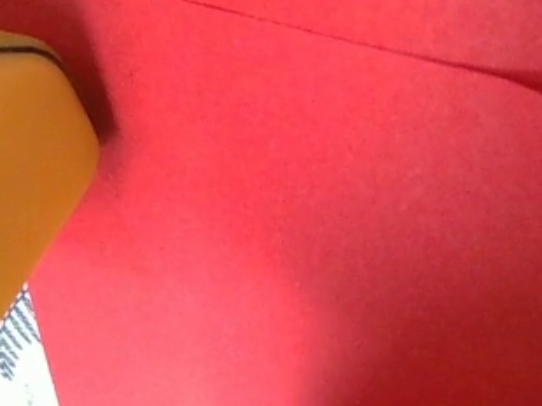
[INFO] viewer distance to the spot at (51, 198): 0.08 m
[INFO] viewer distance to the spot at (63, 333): 0.12 m
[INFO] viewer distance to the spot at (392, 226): 0.06 m
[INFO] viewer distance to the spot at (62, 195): 0.08 m
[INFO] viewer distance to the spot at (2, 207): 0.08 m
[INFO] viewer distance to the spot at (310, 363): 0.08 m
